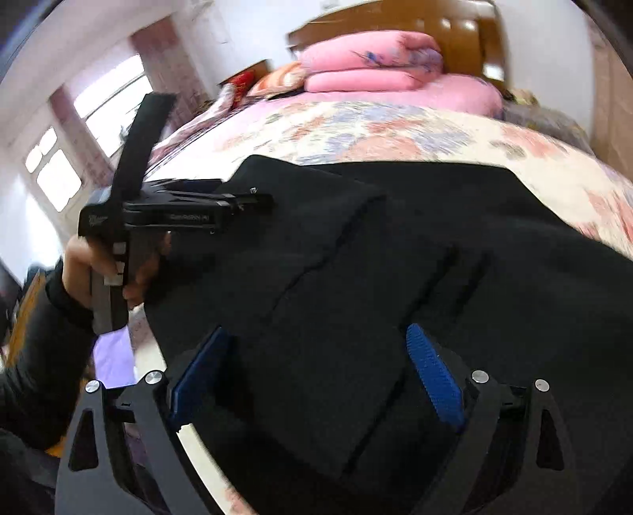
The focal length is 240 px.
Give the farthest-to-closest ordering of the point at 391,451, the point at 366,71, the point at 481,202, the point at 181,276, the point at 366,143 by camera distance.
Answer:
the point at 366,71 > the point at 366,143 > the point at 181,276 > the point at 481,202 > the point at 391,451

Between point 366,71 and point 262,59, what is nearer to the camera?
point 366,71

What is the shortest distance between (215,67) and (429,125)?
4.127 m

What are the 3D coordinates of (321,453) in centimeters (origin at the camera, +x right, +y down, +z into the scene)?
(0.2, 8.5, 8.4)

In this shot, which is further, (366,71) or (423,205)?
(366,71)

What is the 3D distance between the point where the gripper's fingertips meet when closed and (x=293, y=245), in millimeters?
56

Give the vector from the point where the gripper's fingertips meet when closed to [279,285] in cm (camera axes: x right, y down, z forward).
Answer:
(-2.3, -2.3, 0.7)

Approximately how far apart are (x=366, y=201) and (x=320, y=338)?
0.090 metres

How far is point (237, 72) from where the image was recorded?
253.7 cm

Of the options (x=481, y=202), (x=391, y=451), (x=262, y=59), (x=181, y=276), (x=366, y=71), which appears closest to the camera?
(x=391, y=451)

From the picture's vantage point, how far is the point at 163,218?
132 millimetres

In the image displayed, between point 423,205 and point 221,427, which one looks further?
point 423,205

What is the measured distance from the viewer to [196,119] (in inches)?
98.84

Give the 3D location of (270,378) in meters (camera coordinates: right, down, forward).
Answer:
(-0.023, 0.057, 0.109)

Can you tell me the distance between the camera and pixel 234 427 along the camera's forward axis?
0.102 meters

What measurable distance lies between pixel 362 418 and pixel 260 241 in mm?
130

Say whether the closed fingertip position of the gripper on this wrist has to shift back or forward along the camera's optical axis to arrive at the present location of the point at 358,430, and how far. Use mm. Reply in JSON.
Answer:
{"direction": "back", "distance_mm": 44}

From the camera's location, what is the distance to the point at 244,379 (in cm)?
11.3

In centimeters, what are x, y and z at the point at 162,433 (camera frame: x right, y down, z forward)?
(-3.9, 4.4, 4.1)

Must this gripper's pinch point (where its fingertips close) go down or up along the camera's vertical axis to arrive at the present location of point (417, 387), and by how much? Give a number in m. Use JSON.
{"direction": "down", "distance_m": 0.019}

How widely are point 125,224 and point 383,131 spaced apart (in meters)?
0.345

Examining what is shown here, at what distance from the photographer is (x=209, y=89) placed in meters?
3.287

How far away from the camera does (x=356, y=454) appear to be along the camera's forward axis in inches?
3.17

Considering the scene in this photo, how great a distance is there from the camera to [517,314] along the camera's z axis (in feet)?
0.307

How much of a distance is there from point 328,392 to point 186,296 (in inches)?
4.95

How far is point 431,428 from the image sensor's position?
0.080 meters

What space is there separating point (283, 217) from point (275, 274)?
2.11 inches
